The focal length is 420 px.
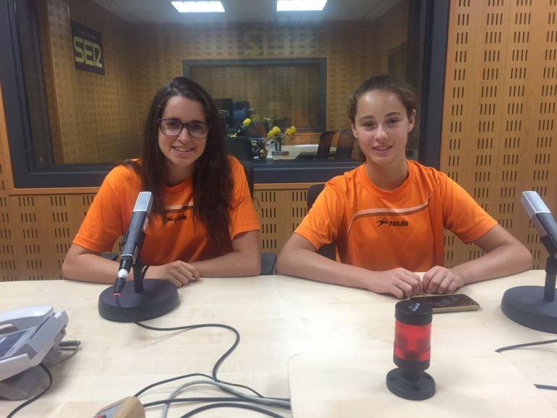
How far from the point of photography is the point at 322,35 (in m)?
4.53

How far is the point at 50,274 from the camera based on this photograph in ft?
8.02

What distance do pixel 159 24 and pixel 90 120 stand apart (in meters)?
1.79

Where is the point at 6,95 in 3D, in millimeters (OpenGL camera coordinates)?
(-1433, 599, -2215)

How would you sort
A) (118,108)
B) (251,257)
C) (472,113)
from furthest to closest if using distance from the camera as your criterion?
(118,108) → (472,113) → (251,257)

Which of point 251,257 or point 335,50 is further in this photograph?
point 335,50

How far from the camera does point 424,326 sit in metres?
0.61

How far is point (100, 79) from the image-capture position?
326 cm

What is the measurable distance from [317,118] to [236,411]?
14.2 feet

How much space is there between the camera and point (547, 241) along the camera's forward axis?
0.92 metres

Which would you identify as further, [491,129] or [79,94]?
[79,94]

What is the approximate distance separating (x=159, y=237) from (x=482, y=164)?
72.0 inches

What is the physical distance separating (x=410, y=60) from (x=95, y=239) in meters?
2.00

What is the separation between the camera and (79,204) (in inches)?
93.0

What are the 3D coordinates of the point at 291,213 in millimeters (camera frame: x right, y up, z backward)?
(77, -27, -2436)

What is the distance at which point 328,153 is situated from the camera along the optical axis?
3.19 metres

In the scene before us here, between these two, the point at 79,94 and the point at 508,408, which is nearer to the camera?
the point at 508,408

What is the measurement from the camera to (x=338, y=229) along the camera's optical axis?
145 cm

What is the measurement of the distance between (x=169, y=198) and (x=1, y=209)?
1485 mm

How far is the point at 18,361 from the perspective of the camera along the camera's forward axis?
708mm

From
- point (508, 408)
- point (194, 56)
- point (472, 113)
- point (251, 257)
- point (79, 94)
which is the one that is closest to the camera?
point (508, 408)

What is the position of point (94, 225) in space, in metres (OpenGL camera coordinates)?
(-0.59, -0.05, -1.35)

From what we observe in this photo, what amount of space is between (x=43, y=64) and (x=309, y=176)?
1636 millimetres
